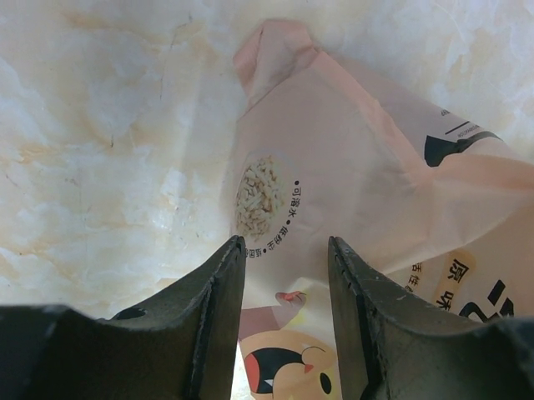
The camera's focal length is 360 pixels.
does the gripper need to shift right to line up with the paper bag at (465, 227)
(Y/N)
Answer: Y
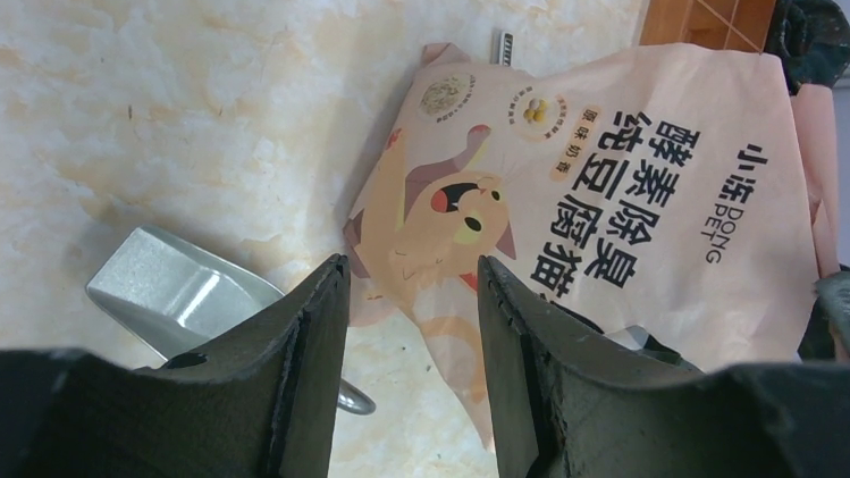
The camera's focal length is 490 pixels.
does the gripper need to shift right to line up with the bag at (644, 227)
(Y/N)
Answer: Y
